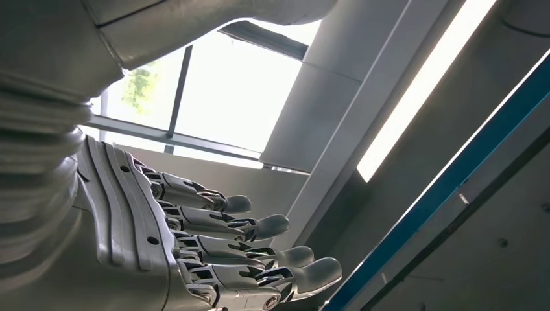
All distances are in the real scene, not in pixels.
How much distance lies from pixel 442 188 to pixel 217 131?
151.1cm

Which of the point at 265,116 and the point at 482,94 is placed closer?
the point at 482,94

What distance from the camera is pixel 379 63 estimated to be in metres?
1.709

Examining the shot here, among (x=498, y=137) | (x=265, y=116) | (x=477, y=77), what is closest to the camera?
(x=498, y=137)

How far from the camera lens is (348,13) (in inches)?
63.27

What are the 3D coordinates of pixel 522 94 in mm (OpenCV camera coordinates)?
(915, -239, 1020)

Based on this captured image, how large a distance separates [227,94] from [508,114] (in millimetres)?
1552

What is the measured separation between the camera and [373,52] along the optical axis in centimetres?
171.3

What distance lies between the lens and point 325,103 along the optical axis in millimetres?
1870

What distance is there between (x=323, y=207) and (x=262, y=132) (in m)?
0.773

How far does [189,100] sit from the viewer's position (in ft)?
6.401

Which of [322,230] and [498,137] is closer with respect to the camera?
[498,137]

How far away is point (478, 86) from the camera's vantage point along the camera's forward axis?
149.7 cm

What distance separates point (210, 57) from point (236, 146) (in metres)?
0.683

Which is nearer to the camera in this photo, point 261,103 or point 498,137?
point 498,137

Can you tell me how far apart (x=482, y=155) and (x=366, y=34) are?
0.954 m

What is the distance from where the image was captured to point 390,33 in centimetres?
163.7

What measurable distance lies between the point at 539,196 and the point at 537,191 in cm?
2.5

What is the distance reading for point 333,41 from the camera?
168.0cm

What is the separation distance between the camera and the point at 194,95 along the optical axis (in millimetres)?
1941

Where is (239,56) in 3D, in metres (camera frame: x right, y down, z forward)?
(-0.229, -0.680, 1.841)

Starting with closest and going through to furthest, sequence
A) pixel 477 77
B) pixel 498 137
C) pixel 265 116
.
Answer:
pixel 498 137 → pixel 477 77 → pixel 265 116

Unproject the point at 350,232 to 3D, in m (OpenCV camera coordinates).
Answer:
(0.613, 0.591, 2.239)
